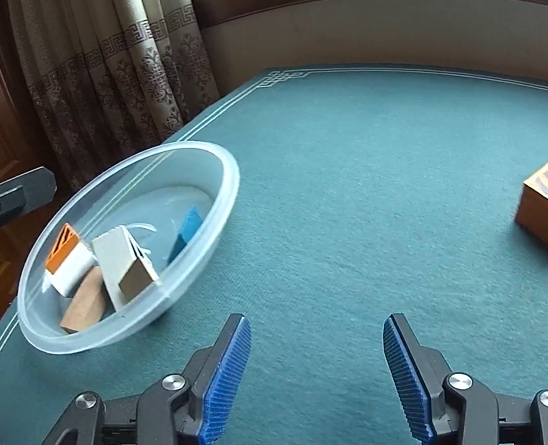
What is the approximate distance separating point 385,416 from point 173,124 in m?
0.736

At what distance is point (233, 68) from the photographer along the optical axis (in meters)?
0.677

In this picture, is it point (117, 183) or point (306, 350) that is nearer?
point (306, 350)

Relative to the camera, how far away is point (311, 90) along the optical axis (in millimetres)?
408

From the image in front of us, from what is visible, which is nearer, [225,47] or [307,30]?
[307,30]

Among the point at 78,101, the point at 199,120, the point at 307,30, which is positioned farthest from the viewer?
the point at 78,101

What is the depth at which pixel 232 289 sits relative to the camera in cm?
18.9

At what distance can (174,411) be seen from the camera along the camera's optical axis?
0.229 feet

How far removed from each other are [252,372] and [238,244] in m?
0.093

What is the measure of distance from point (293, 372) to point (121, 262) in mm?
134

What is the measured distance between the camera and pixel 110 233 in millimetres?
200

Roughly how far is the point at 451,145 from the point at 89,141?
3.136 ft

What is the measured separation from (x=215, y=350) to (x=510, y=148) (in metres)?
0.266

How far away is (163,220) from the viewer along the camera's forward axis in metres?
0.270

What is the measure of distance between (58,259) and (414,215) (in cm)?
28.6

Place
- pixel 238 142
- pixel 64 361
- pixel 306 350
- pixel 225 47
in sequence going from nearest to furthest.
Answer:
pixel 306 350
pixel 64 361
pixel 238 142
pixel 225 47

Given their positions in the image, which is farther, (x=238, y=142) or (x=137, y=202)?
(x=238, y=142)

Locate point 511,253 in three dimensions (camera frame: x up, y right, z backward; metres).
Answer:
(-0.016, 0.133, -0.144)

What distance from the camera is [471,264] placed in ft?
0.489

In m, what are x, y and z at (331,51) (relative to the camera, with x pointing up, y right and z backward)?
(0.316, 0.096, -0.521)

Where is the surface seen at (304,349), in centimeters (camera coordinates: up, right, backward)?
(-6.2, 1.4, -14.6)

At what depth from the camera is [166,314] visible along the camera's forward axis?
0.189 metres

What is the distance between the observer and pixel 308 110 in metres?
0.356
